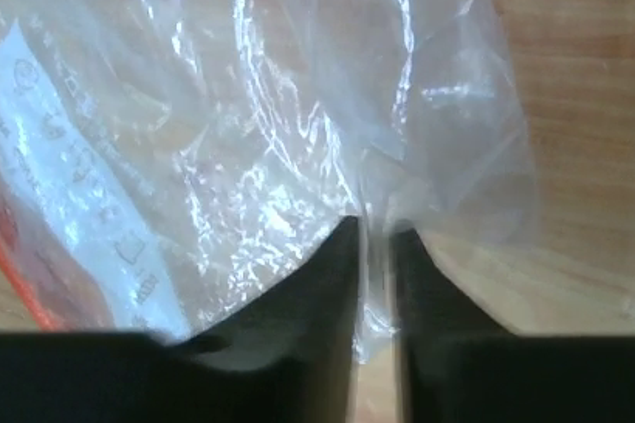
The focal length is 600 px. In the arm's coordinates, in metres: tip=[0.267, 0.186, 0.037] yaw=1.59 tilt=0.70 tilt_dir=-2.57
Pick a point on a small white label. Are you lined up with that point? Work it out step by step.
Small white label: at (51, 168)
Going straight down, the gripper lands at: (413, 204)
Offset right in the image ≈ -0.149 m
Offset up in the image ≈ -0.008 m (measured parallel to the ground, though from here the point appears above the landing spot)
Image right, in the arm's axes = (cos(yaw), sin(yaw)) = (cos(1.59), sin(1.59)) = (-0.019, 1.000)
Image up, in the arm's axes = (-sin(yaw), cos(yaw)) = (-1.000, -0.019)
Move = offset right × image right + offset up × image up = -0.149 × (-0.019, 1.000) + (-0.008) × (-1.000, -0.019) = (0.011, -0.149) m
New position = tip + move = (0.267, 0.186) + (0.011, -0.149) = (0.278, 0.037) m
Distance to move = √(0.011² + (-0.149)²) = 0.149 m
Lined up (within 0.02 m)? 0.149 ≥ 0.02, so no
